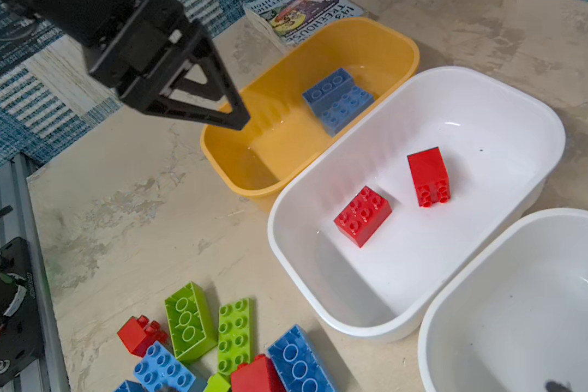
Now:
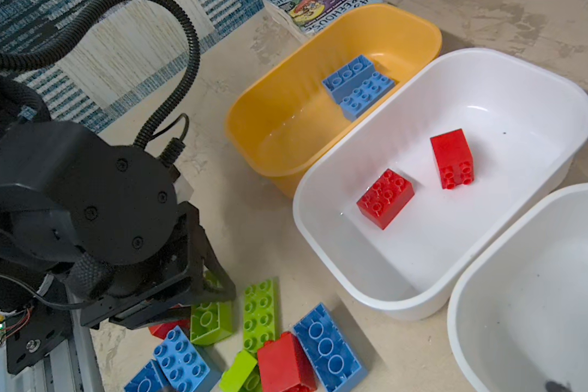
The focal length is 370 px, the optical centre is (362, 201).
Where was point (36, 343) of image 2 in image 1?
[5, 364]
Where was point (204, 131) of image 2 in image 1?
[183, 141]
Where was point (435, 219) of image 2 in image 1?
[411, 238]
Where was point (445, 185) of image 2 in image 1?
[422, 203]
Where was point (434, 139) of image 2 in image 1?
[411, 157]
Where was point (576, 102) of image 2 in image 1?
[548, 123]
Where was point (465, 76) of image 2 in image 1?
[441, 93]
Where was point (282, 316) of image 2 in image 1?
[258, 337]
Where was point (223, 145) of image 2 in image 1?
[201, 157]
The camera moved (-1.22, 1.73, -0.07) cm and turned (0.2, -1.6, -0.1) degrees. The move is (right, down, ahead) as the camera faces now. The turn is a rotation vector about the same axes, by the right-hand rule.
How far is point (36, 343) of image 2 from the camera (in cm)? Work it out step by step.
Same point in image 1: (5, 364)
Lens distortion: small, but non-square pixels can throw off triangulation
Depth by eye ≈ 40.3 cm
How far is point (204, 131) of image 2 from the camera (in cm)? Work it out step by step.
Same point in image 1: (183, 141)
Lens distortion: small
Without the rotation = (183, 141) rotated by (-0.2, 1.6, 0.1) degrees = (196, 143)
Shift in y = 143 − 131 = 12 px
Pixels from centre = 143 − 201 = -58 px
Depth = (focal length × move down − pixels from centre × move ahead) ÷ shift = (370 × 1.73 − (-58) × (-0.07)) ÷ 12 = (640.1 − 4.06) ÷ 12 = 636.04 ÷ 12 = 53.0 cm
